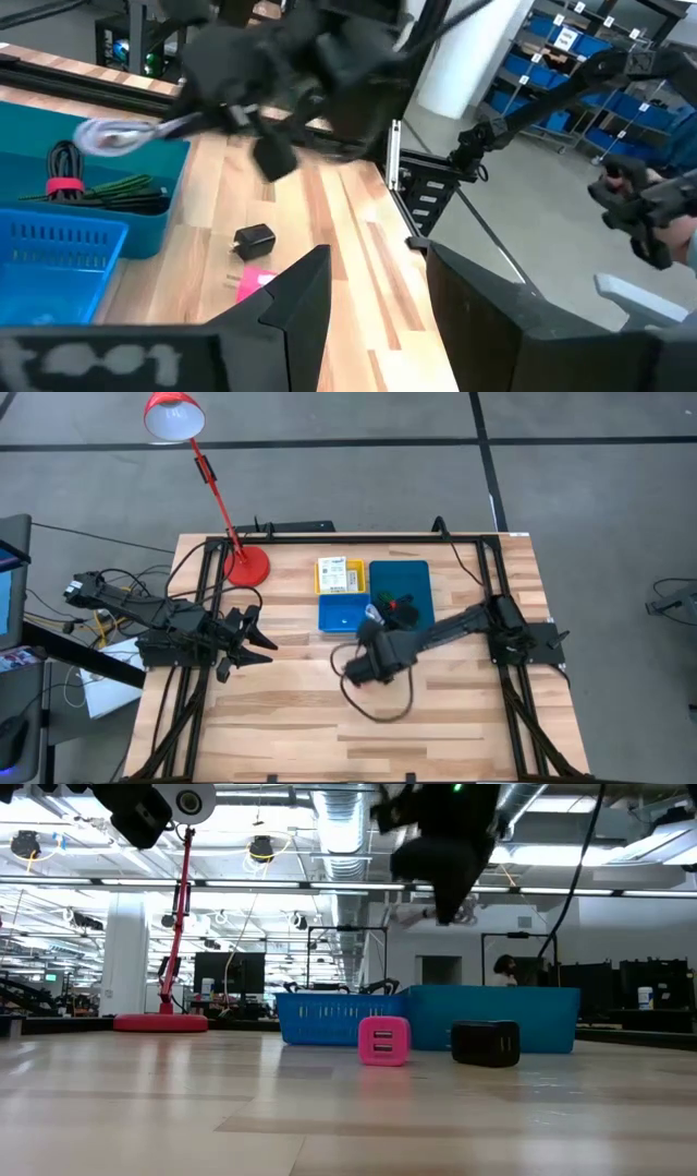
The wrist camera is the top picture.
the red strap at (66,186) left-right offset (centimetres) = 32 left
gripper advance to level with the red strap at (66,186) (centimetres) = 27
